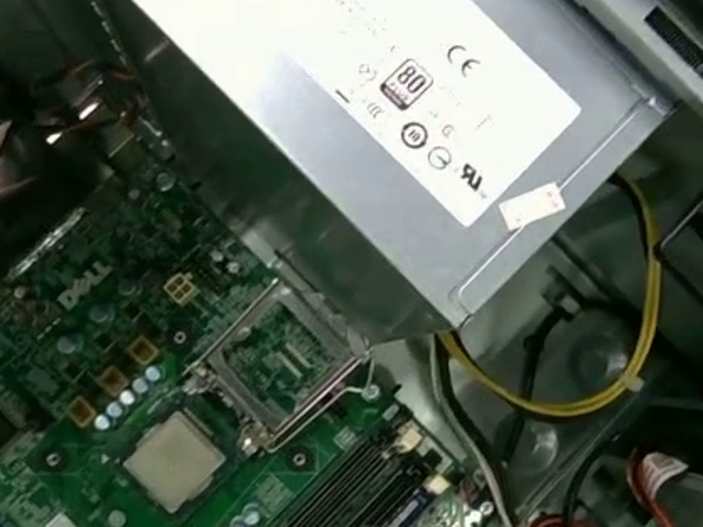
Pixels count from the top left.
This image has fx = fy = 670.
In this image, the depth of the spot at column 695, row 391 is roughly 313 mm.
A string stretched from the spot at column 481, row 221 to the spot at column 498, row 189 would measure 9 mm.
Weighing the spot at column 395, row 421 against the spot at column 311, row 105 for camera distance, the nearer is the spot at column 311, row 105.
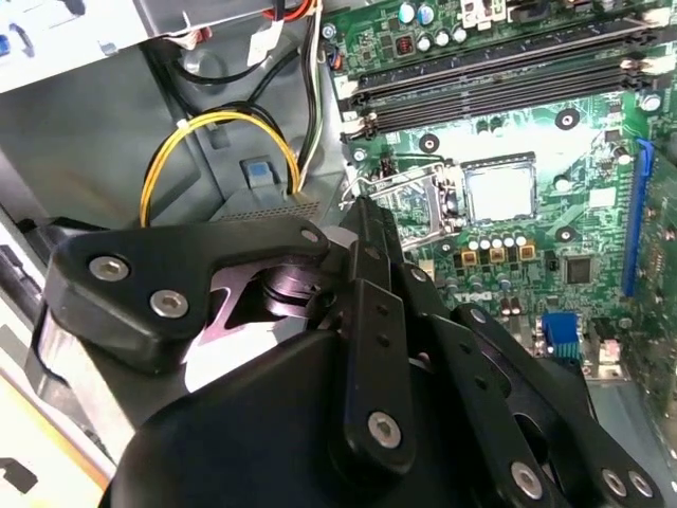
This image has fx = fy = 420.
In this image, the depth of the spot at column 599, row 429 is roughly 92 mm.
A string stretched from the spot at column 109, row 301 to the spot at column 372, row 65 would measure 209 mm.
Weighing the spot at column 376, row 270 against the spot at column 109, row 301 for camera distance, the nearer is the spot at column 109, row 301.
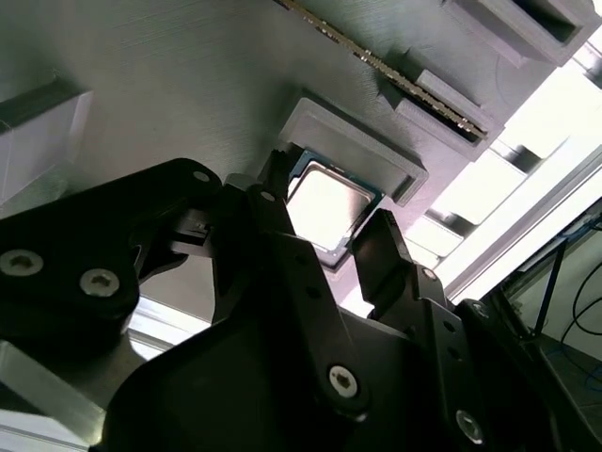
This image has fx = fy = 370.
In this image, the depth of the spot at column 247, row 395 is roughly 63 mm.
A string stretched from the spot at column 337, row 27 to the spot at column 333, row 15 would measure 4 mm.
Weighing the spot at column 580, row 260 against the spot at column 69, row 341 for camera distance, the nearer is the spot at column 69, row 341.
